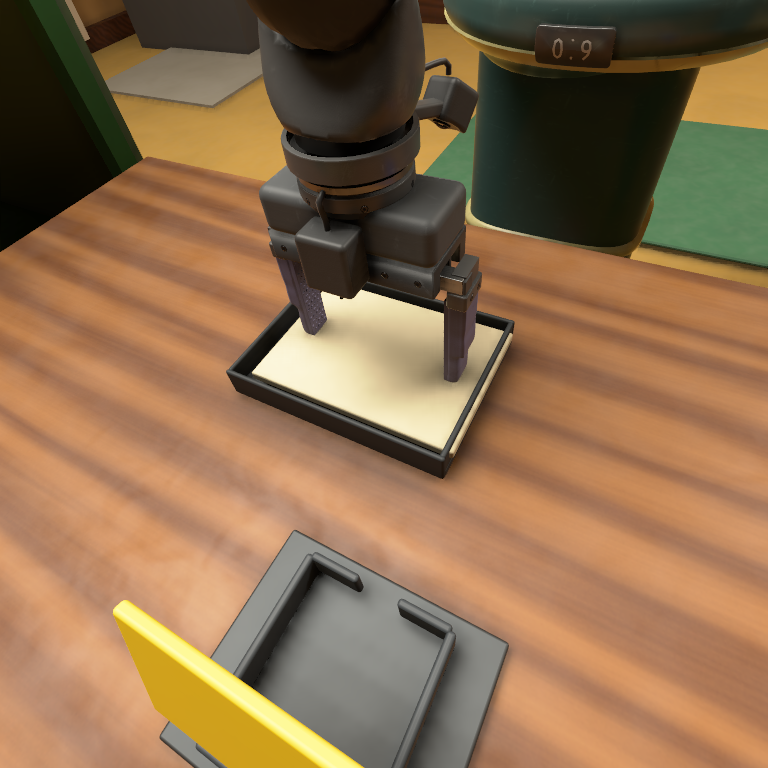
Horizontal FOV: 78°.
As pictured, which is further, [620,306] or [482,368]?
[620,306]

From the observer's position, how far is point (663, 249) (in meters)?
1.526

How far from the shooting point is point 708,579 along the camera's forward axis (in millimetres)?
263

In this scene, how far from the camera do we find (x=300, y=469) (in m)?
0.330

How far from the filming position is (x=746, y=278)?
1.410 m

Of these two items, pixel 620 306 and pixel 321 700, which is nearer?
pixel 321 700

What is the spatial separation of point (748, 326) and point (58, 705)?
521 mm

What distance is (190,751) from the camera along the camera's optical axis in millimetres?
232

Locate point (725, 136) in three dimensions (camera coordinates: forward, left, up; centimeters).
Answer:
(188.2, -135.3, 98.0)

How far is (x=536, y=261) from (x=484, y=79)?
0.342m

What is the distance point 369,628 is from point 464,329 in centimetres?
17.8

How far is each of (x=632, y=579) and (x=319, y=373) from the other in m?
0.238

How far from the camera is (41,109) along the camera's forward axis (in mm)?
719

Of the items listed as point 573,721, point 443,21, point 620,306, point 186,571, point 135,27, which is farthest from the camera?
point 135,27

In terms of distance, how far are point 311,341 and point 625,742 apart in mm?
305

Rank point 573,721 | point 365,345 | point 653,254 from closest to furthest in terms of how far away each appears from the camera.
point 573,721, point 365,345, point 653,254

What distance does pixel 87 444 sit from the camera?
361mm

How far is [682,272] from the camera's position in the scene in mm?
416

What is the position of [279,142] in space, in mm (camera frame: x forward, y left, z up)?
(2262, 498, 1150)

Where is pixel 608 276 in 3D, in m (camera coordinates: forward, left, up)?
(0.421, -0.199, 0.095)

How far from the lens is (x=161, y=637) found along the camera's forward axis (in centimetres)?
15.2

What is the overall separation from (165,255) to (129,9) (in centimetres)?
393.1
